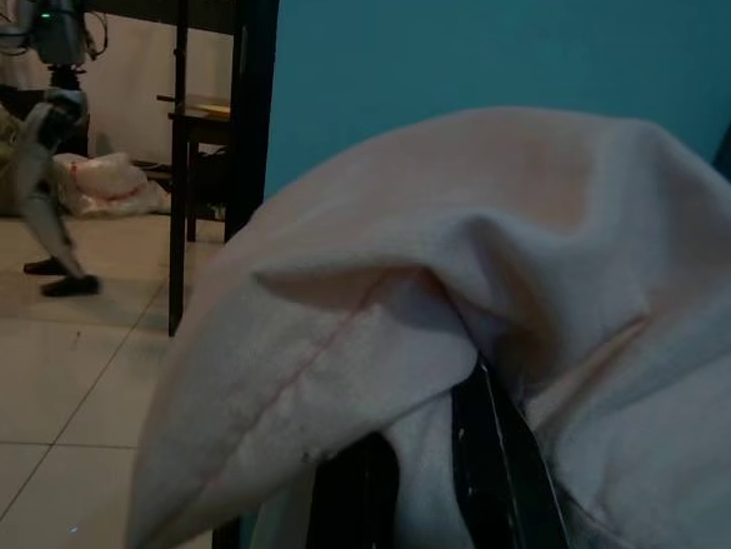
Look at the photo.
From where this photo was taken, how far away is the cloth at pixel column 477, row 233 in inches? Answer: 2.8 inches
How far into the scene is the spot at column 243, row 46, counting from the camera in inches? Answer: 16.1 inches
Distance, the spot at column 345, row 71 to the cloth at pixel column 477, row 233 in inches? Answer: 14.8 inches
